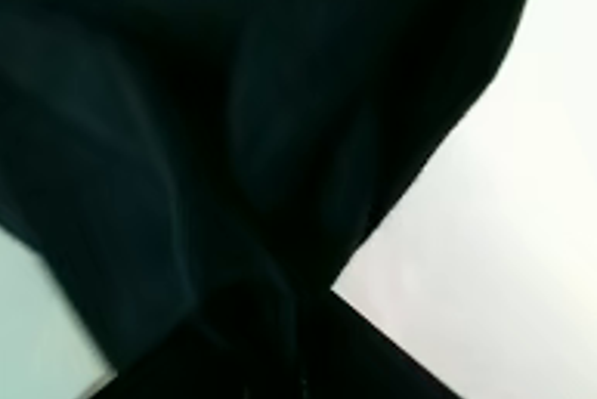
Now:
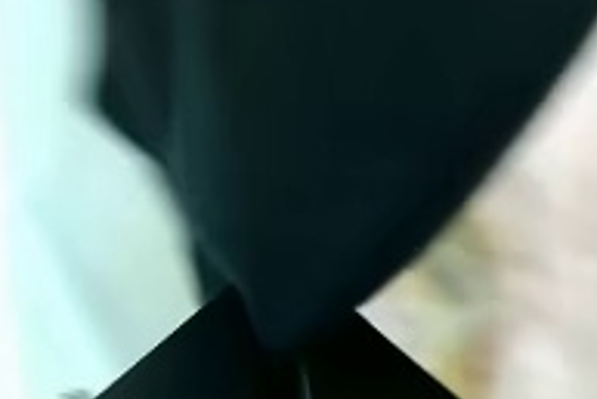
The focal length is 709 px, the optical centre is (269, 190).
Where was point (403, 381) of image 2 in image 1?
on the gripper
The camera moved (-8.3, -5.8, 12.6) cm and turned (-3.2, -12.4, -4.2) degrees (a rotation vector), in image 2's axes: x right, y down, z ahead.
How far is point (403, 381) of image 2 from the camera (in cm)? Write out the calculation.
Match in image 1: it moves with the camera, so can't triangulate
Depth ~ 13.1 cm
